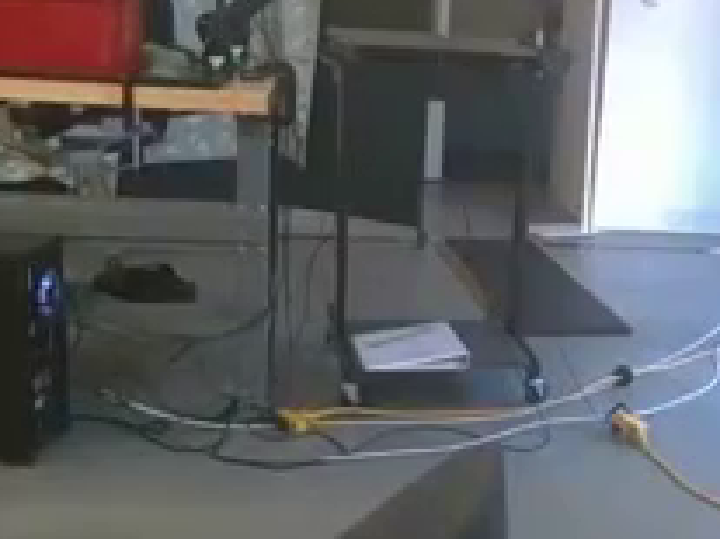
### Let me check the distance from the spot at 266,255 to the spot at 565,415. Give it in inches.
37.2

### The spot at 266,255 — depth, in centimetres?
296.1

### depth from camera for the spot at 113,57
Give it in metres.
2.826

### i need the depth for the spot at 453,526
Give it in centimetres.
8.6

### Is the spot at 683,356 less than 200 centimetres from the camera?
No.

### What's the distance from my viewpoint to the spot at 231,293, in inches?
119.5

